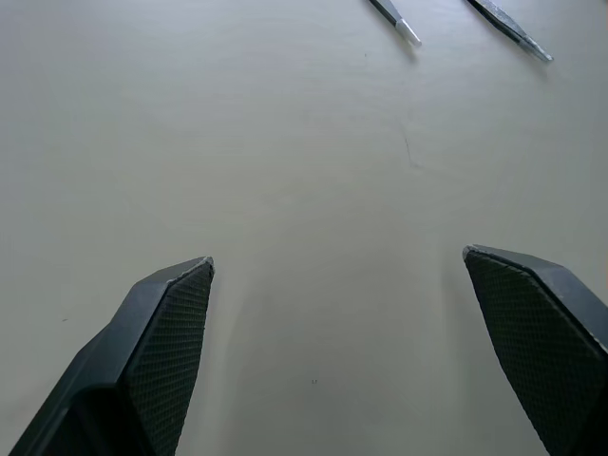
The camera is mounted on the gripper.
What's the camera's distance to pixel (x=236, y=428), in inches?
3.7 inches
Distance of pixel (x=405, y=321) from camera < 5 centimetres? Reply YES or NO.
NO
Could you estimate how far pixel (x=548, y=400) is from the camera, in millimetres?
66 millimetres
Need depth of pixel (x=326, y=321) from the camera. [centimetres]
11.1 centimetres
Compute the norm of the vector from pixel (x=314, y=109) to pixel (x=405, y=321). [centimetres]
9.4 centimetres
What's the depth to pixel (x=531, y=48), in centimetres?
17.3 centimetres
